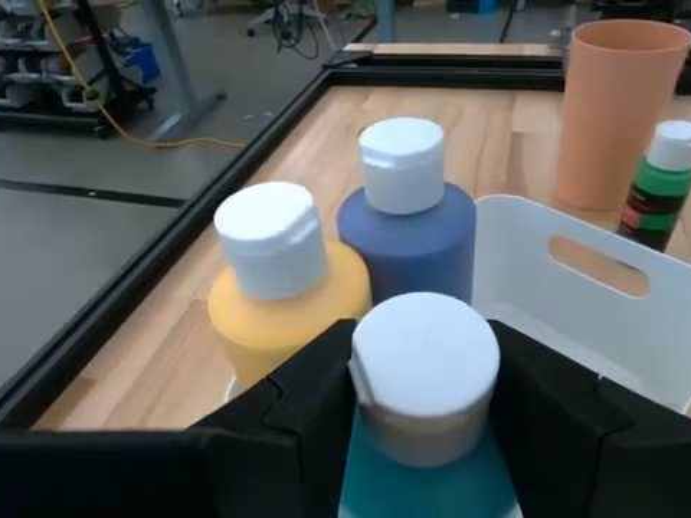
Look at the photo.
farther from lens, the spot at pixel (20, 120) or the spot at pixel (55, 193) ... The spot at pixel (20, 120)
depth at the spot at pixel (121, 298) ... 35cm
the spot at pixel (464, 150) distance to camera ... 47cm
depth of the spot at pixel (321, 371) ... 8cm
